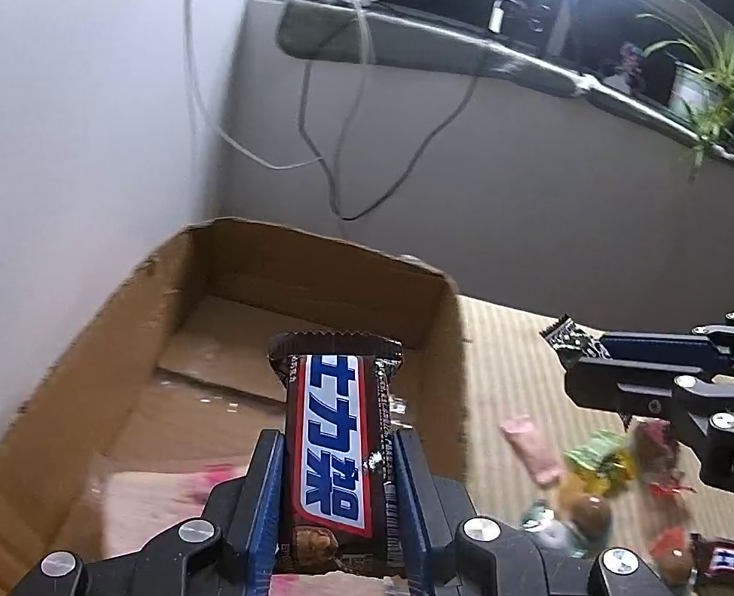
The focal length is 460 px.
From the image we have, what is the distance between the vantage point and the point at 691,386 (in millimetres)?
113

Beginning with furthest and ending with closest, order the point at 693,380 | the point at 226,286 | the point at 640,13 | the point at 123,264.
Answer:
the point at 640,13
the point at 123,264
the point at 226,286
the point at 693,380

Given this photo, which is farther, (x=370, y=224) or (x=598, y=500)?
(x=370, y=224)

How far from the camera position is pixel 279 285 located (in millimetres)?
308

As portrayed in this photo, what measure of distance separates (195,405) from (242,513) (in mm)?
170

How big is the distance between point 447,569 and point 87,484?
18.6cm

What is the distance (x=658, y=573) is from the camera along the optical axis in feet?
0.66

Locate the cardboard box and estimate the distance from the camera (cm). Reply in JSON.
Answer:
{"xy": [227, 351], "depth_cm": 27.1}

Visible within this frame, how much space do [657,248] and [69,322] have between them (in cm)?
85.9

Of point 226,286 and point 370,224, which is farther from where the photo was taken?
point 370,224

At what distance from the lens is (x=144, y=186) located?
37.3 cm

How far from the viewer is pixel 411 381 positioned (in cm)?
29.0

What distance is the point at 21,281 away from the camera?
0.21 meters

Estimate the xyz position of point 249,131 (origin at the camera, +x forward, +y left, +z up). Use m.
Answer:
(0.621, 0.166, 0.241)

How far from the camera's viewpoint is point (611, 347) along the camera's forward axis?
0.567ft

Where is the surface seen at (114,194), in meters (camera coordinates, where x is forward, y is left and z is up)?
(0.317, 0.195, 0.083)

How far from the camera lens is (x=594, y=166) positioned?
0.64 meters

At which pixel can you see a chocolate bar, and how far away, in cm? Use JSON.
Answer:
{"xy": [337, 464], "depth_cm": 10.6}

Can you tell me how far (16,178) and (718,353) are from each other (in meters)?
0.34
